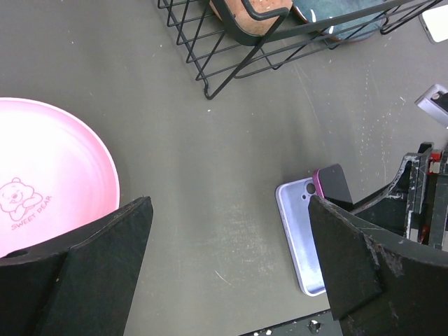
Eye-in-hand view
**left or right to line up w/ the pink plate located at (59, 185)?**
Left

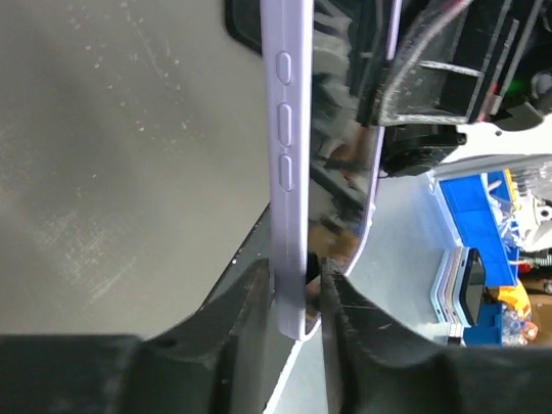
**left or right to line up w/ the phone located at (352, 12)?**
Right

